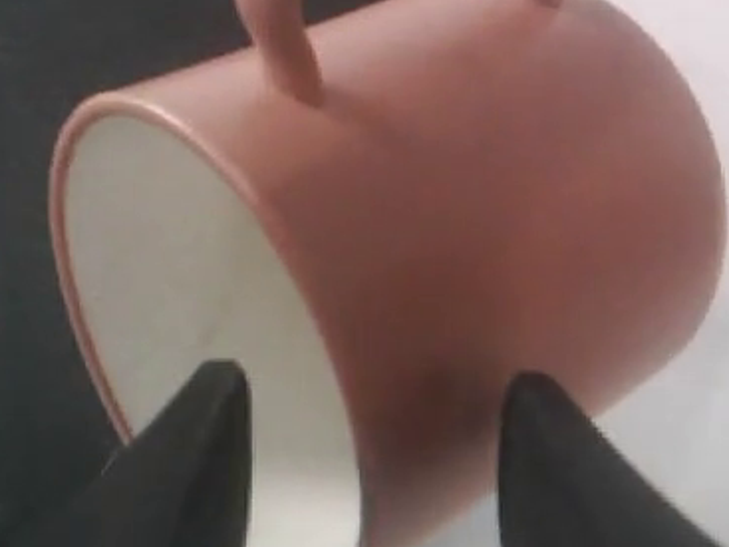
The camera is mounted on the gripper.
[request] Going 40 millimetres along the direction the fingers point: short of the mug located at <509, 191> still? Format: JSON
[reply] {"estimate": false}
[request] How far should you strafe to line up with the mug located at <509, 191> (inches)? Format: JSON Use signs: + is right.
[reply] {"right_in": 0.7}
